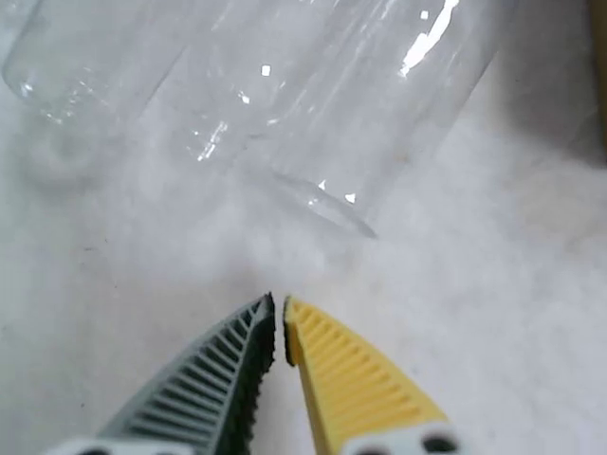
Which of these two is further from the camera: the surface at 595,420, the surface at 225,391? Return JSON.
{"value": "surface at 595,420"}

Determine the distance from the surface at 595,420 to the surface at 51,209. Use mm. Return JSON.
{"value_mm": 201}

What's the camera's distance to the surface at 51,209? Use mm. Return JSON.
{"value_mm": 163}

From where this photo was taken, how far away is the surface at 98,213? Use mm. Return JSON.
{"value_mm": 161}

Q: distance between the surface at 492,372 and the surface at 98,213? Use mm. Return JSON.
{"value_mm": 149}

